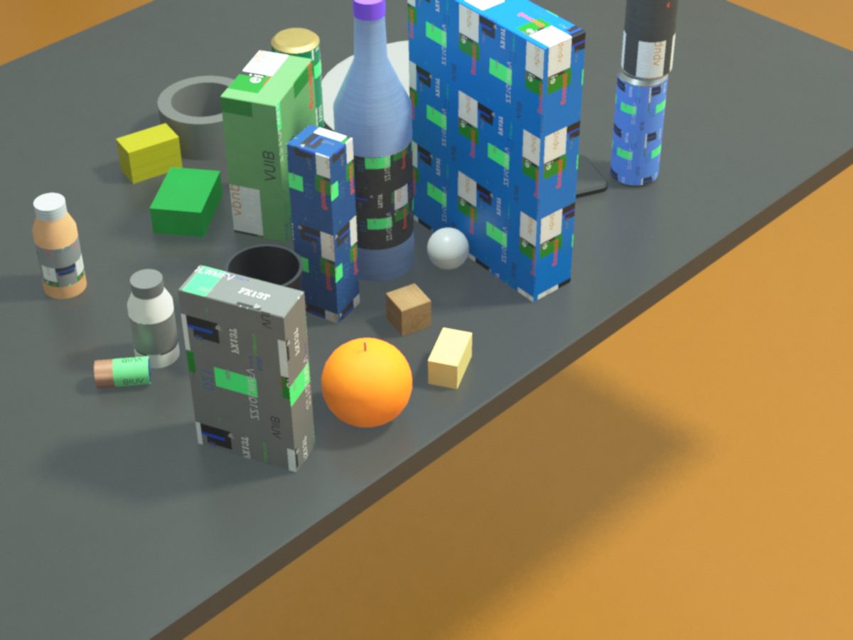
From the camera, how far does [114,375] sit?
1.479 m

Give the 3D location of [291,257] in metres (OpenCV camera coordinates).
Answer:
(-0.128, -0.060, 1.503)

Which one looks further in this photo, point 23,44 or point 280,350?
point 23,44

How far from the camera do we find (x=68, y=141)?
1.830 meters

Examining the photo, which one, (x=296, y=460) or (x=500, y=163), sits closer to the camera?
(x=296, y=460)

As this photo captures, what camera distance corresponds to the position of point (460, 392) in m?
1.485

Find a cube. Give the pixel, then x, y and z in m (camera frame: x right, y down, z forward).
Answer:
[408, 309], at (-0.018, -0.010, 1.533)

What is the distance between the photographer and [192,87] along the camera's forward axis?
6.029 feet

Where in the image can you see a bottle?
[152,319]

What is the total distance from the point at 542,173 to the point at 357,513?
0.366 metres

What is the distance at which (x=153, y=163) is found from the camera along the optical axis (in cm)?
176.1

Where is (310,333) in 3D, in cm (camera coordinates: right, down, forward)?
(-11.3, 1.3, 155.5)

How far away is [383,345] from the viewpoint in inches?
56.13

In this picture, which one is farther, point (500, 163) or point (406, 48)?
point (406, 48)

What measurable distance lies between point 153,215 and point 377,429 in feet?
1.290

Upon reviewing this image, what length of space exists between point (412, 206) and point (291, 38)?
27.7 cm

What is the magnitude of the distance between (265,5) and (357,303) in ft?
2.144

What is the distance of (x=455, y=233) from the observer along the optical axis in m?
1.612

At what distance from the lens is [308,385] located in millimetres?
1381
